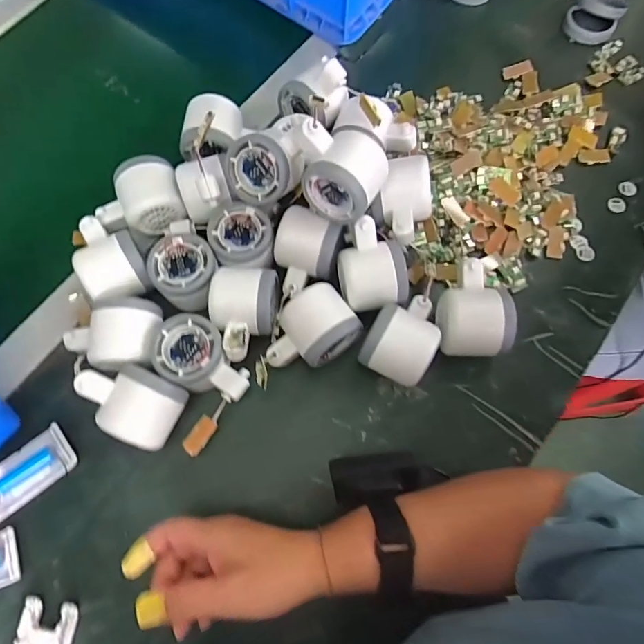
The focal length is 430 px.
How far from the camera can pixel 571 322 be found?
0.416 meters

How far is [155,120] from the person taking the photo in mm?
492

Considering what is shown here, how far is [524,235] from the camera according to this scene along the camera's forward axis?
17.34 inches

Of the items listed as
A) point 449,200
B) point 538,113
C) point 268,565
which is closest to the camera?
point 268,565

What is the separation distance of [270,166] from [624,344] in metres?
0.511

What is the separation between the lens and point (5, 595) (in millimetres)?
333

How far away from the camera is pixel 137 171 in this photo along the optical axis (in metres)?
0.398

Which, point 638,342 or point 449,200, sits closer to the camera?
point 449,200

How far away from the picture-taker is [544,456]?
4.437 feet

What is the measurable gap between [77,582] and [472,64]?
658 millimetres

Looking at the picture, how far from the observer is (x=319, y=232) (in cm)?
38.5

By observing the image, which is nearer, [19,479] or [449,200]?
[19,479]

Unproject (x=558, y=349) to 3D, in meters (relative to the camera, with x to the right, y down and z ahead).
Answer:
(0.220, 0.026, 0.411)

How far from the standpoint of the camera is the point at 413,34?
1.734 feet

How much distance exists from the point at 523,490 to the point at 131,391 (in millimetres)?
313

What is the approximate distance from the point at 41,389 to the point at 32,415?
1.06 inches

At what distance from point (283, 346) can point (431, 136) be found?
0.271 metres

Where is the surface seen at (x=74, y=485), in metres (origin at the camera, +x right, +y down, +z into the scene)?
(-0.213, 0.141, 0.364)

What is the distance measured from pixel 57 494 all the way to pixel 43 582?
0.220ft

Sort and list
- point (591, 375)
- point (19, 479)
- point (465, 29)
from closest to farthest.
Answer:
point (19, 479) → point (465, 29) → point (591, 375)

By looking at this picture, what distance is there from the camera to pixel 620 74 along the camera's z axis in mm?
495

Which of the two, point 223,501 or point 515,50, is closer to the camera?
point 223,501

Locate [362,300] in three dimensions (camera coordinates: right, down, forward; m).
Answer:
(0.038, -0.020, 0.414)
